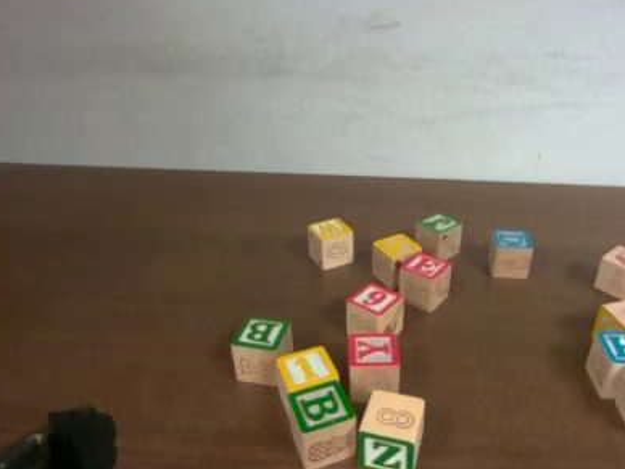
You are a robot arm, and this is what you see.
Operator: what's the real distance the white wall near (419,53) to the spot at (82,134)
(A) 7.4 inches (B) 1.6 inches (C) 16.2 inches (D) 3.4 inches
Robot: (C)
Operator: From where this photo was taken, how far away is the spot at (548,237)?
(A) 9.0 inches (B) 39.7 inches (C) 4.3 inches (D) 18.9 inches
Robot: (D)
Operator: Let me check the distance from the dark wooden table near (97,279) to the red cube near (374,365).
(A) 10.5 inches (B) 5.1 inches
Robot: (A)
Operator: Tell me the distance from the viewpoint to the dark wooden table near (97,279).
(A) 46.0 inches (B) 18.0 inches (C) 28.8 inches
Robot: (B)
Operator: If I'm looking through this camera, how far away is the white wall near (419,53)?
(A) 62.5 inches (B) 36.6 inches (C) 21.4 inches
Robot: (C)
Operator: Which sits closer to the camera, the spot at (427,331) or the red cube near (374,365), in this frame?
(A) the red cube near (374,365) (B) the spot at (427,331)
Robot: (A)
